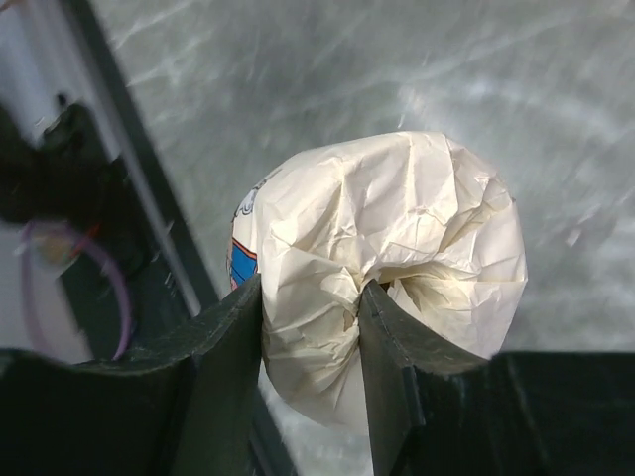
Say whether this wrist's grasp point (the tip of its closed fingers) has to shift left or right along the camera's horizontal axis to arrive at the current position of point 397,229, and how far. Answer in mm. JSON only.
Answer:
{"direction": "right", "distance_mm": 29}

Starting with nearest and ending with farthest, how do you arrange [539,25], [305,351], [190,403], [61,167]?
1. [190,403]
2. [305,351]
3. [539,25]
4. [61,167]

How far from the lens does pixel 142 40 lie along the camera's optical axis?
398 millimetres

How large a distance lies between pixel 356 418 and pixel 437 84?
241 mm

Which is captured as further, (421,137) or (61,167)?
(61,167)

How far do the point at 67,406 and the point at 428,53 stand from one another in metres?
0.315

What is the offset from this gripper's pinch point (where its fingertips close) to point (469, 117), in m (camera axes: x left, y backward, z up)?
(-0.109, -0.129, 0.103)

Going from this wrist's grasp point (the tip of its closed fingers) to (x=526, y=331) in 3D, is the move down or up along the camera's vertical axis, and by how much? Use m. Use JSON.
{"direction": "down", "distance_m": 0.045}

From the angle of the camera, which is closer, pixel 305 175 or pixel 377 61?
pixel 305 175

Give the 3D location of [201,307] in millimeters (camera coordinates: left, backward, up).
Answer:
(110, -348, -64)

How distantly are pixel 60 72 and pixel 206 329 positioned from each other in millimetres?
485

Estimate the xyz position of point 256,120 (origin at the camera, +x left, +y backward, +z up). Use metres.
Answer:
(0.060, -0.341, 0.101)

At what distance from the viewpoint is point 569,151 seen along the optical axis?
255 millimetres

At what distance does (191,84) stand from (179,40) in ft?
0.172

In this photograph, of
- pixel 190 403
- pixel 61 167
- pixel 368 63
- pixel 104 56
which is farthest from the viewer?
pixel 104 56

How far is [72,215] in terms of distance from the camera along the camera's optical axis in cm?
36.1

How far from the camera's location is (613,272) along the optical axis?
0.791 feet

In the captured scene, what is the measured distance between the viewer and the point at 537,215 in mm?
258

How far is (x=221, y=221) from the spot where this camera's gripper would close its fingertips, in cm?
21.7

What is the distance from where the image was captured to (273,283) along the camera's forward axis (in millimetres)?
120

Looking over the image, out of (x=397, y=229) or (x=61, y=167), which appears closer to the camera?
(x=397, y=229)

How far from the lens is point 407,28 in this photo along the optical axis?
0.985 ft

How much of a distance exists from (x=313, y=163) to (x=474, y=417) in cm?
10.6

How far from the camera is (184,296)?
35.5 cm

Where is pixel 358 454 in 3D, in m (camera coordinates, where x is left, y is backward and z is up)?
(-0.025, -0.287, -0.162)

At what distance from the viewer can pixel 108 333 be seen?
373 mm

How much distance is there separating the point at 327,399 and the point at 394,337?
0.067 m
